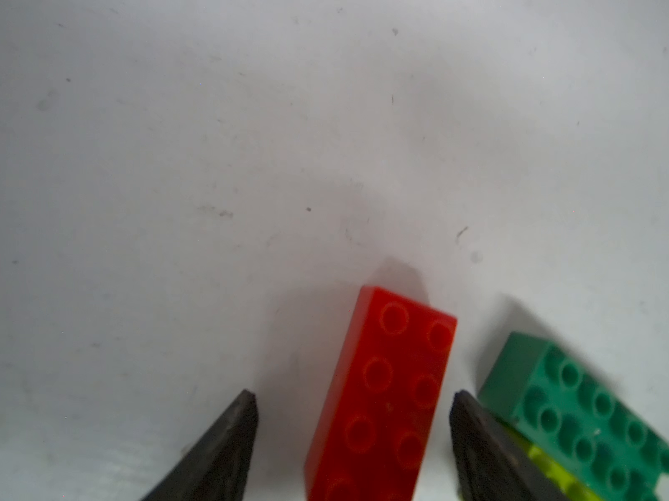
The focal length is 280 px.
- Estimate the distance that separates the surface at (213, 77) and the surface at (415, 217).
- 0.094 m
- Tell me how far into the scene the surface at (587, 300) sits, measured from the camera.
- 0.121 m
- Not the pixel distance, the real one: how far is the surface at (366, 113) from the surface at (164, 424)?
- 0.129 m
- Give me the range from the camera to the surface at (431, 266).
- 0.114 m
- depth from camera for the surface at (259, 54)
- 0.113 m
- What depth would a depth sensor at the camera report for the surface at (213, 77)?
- 0.110 m
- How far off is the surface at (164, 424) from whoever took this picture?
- 0.097 m
